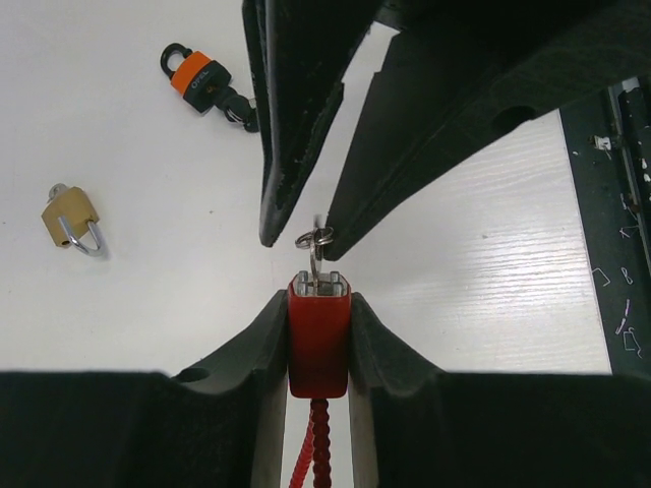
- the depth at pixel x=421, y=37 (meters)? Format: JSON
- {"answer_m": 0.100}
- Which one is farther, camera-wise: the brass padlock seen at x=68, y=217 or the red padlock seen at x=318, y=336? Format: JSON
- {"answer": "brass padlock"}
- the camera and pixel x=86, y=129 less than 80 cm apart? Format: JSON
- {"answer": true}
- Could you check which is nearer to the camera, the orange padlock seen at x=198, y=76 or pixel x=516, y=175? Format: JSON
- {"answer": "pixel x=516, y=175"}
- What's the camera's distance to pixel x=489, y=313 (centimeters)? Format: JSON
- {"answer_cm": 28.9}
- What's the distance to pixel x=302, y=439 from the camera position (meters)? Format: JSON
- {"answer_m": 0.311}
